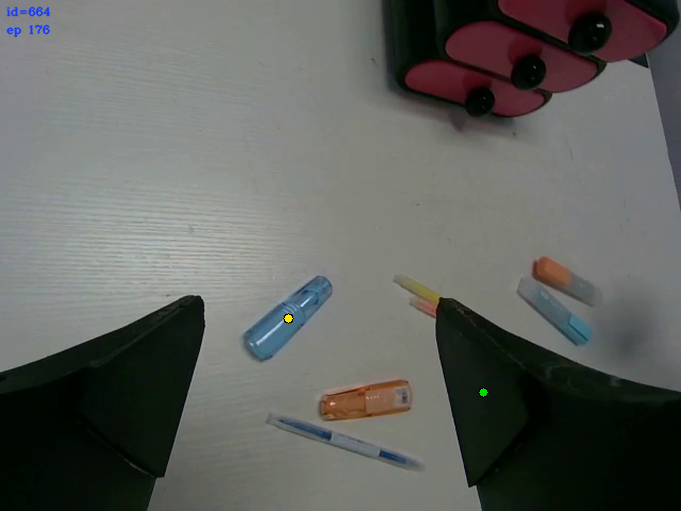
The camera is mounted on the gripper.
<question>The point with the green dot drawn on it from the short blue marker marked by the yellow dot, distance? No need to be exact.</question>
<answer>24 cm</answer>
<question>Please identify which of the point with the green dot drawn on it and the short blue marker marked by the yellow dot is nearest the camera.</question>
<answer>The point with the green dot drawn on it</answer>
